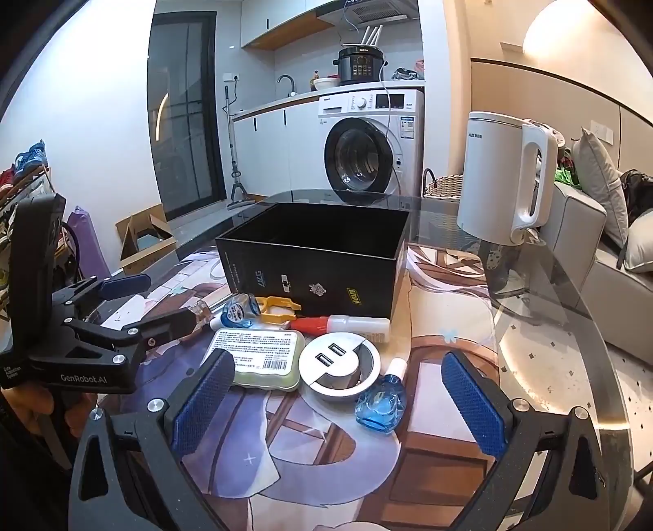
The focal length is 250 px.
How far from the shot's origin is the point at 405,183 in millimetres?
1190

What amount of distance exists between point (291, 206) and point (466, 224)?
1.069 ft

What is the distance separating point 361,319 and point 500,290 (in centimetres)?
22.2

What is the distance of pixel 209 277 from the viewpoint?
304 millimetres

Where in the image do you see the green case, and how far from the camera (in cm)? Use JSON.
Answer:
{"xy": [261, 358], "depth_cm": 18.1}

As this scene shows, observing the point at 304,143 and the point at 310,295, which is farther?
the point at 304,143

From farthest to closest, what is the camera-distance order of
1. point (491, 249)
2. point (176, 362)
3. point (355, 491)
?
1. point (491, 249)
2. point (176, 362)
3. point (355, 491)

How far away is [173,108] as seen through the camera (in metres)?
1.53

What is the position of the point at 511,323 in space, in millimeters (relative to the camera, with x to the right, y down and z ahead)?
(200, 47, 235)

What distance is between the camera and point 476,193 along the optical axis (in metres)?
0.39

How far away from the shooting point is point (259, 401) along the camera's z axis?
0.551ft

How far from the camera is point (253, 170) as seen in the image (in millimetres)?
2046

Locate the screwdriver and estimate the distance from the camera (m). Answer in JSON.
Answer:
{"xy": [201, 312], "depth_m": 0.213}

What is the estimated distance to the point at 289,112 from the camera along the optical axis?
149.6cm

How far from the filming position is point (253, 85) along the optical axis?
1847 millimetres

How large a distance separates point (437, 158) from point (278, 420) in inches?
49.29

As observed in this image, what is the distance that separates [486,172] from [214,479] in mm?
520

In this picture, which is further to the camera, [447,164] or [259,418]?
[447,164]

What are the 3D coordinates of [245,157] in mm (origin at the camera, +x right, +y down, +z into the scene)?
(-867, -1179, 2039)
